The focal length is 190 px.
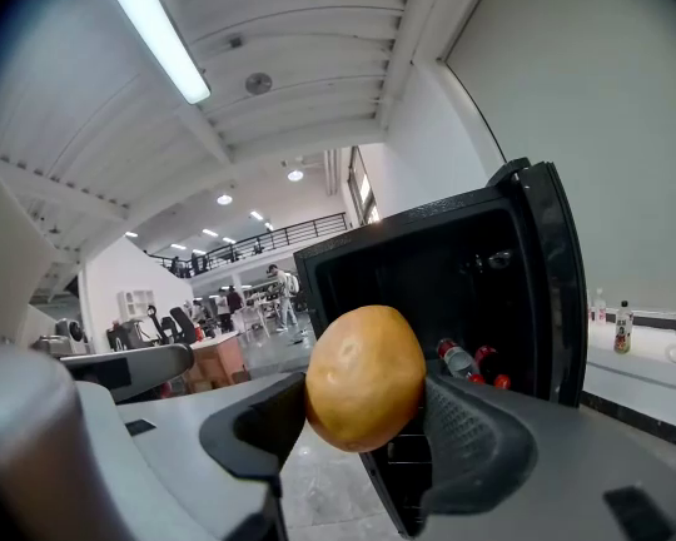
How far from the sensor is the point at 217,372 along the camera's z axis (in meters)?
1.771

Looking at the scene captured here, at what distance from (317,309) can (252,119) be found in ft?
8.485

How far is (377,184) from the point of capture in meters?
3.255

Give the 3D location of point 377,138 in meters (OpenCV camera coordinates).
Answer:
(0.511, -1.876, 2.352)

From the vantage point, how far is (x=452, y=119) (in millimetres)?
1089

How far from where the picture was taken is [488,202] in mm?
214

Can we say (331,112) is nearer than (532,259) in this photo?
No

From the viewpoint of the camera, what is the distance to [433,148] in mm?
1441

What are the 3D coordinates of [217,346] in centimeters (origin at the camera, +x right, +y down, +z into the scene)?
(-130.8, 78.3, 178.6)

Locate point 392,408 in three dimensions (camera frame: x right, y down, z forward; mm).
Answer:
(23, 62, 70)

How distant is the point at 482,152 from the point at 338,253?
1.444 metres

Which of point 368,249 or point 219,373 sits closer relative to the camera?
point 368,249

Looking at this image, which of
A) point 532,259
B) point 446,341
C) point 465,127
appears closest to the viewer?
point 532,259

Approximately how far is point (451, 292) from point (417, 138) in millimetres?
1888

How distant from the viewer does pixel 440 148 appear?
1.358 m

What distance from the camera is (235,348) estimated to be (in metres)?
2.095

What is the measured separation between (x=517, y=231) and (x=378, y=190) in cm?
341.1

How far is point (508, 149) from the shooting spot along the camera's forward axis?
90.1cm

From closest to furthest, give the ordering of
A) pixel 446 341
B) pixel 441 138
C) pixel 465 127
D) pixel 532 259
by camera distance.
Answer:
pixel 532 259, pixel 446 341, pixel 465 127, pixel 441 138

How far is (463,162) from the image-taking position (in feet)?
3.762

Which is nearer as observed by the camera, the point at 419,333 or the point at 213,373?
the point at 419,333

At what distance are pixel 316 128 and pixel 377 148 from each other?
3.467 feet

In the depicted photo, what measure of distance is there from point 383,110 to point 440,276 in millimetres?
2520
